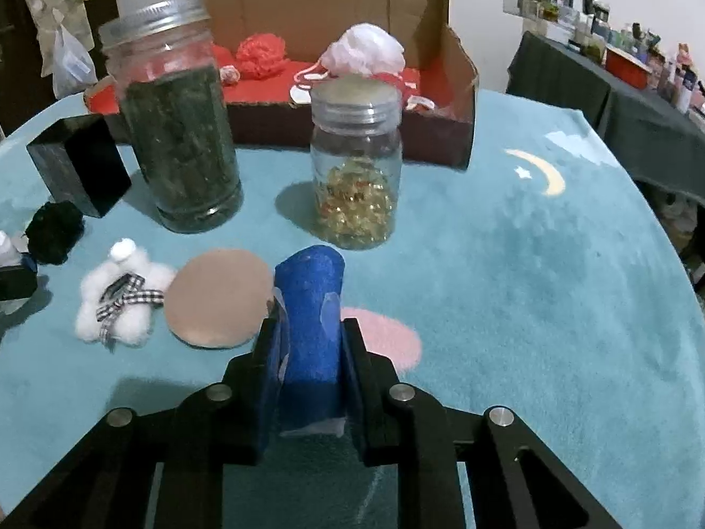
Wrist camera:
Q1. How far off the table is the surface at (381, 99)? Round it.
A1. about 8 cm

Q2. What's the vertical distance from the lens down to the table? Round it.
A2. about 12 cm

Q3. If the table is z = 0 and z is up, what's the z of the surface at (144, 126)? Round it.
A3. about 7 cm

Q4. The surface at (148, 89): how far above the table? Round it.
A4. about 9 cm

